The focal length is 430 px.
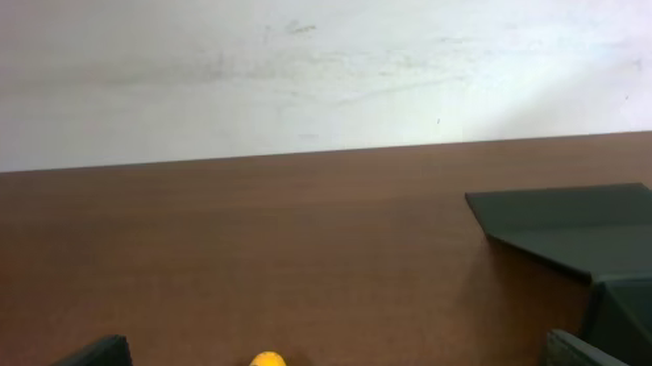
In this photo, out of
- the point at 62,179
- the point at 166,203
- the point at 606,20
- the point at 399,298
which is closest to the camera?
the point at 399,298

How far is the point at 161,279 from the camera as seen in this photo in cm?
38.9

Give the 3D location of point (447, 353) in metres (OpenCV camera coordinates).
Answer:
(0.086, 0.121, 0.294)

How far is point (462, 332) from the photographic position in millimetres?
310

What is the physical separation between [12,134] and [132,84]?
0.632ft

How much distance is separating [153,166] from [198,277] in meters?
0.28

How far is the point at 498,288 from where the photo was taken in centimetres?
35.0

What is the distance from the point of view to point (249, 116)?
599mm

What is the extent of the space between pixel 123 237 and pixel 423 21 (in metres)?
0.44

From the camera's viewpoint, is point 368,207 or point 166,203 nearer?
point 368,207

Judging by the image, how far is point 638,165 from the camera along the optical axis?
528mm

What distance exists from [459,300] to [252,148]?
0.38 metres

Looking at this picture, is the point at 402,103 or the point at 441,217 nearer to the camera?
the point at 441,217

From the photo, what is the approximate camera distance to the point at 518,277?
0.36m

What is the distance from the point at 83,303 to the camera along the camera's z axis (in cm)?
36.6

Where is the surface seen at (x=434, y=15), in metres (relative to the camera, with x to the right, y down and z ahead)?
(0.137, -0.211, 0.545)

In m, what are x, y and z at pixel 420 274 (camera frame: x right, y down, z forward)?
(0.084, 0.081, 0.373)

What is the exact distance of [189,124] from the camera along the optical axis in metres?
0.60

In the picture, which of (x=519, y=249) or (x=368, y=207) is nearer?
(x=519, y=249)

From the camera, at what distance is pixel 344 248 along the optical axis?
0.41 metres

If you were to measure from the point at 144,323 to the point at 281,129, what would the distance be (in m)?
0.34

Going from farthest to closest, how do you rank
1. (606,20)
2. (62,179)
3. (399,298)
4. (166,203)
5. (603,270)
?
(62,179), (606,20), (166,203), (399,298), (603,270)

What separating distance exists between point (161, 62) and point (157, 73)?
0.01 m
